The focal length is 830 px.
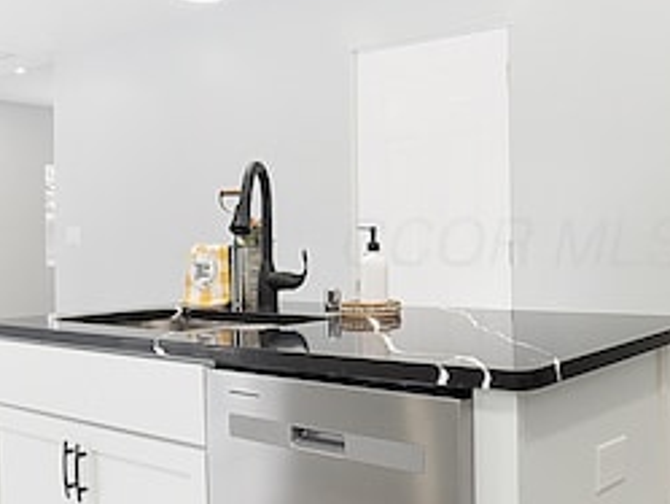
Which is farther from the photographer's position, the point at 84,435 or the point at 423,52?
the point at 423,52

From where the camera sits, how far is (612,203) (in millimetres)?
3248

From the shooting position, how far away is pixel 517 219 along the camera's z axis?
3.58m

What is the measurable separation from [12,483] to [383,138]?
2.43 meters

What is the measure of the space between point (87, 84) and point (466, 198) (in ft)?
11.1

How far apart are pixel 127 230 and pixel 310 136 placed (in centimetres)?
182

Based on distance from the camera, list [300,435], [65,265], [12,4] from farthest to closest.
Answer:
[65,265] → [12,4] → [300,435]

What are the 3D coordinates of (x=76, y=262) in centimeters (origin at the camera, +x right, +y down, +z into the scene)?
(-171, 7, 626)

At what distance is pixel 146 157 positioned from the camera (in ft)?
18.5

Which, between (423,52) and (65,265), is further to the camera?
(65,265)

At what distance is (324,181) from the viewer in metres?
4.46

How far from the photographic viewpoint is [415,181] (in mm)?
4062

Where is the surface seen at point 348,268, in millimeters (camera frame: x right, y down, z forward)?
(94, 82, 4374)

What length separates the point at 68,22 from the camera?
5660 millimetres

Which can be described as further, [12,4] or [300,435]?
[12,4]

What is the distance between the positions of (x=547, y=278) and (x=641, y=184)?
0.59 metres

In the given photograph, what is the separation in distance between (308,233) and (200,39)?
153 cm

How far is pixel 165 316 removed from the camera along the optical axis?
2.61m

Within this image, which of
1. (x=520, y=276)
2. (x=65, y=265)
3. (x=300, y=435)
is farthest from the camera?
(x=65, y=265)

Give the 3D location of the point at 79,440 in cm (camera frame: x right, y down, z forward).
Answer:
(-56, 43, 207)

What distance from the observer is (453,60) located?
386cm

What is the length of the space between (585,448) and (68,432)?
4.11 feet

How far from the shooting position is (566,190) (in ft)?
11.2
